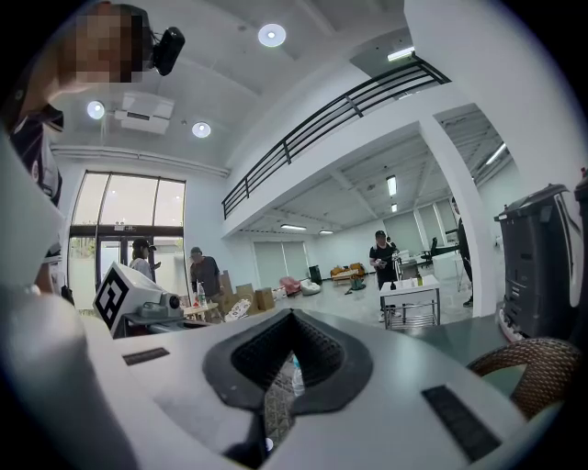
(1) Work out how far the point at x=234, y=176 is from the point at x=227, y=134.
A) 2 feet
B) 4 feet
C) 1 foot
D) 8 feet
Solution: B
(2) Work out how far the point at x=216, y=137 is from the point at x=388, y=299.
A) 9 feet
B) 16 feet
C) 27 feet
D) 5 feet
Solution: B
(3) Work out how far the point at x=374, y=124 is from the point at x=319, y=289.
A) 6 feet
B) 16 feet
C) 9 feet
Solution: B
